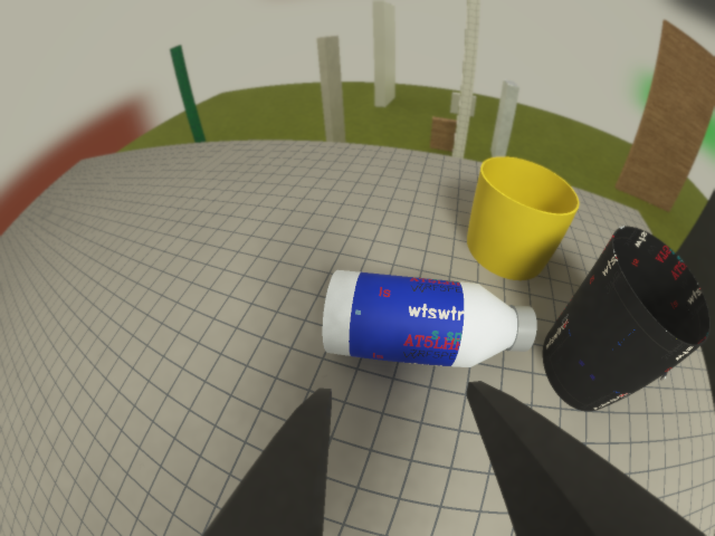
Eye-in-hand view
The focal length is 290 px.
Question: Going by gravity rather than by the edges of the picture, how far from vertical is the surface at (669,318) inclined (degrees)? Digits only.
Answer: 1

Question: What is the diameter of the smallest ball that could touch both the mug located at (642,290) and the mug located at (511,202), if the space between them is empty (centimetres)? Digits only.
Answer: 4.3

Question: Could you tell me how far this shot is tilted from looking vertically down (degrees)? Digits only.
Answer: 43

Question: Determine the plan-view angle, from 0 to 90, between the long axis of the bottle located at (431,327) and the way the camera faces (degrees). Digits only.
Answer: 78

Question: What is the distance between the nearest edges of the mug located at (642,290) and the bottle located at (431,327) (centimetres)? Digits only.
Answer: 2.4

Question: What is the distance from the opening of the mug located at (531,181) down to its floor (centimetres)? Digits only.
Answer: 6.8

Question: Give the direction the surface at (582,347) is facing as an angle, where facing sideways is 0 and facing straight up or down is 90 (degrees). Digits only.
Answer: 2

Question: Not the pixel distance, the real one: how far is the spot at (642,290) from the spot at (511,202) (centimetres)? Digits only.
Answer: 12.7

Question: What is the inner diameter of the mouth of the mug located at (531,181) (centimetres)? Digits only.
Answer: 8.6

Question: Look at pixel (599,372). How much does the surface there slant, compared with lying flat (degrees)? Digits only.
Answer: 88

